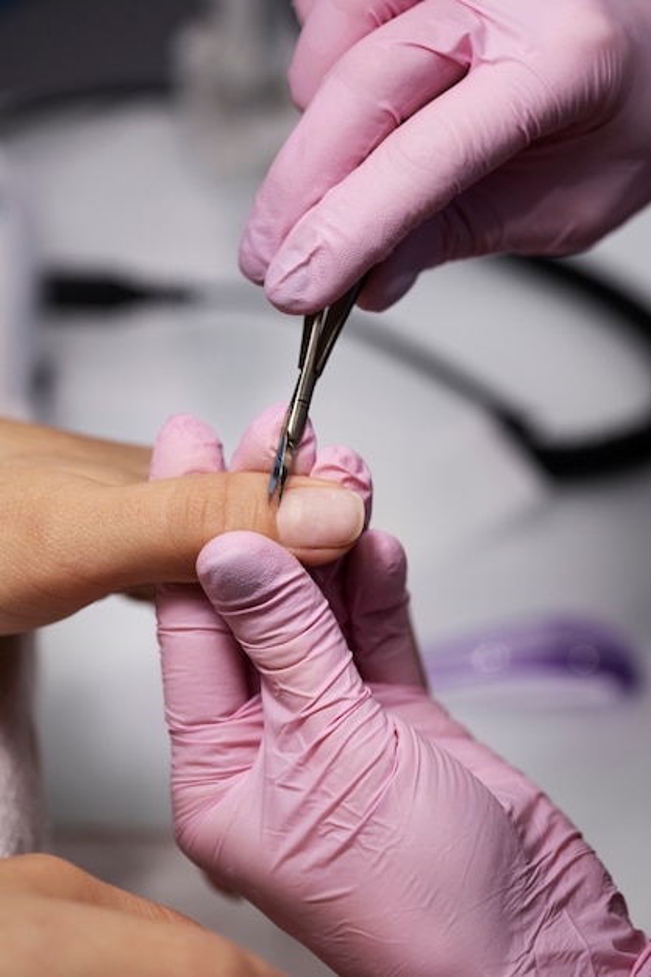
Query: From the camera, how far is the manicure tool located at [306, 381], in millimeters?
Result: 302 millimeters, roughly.
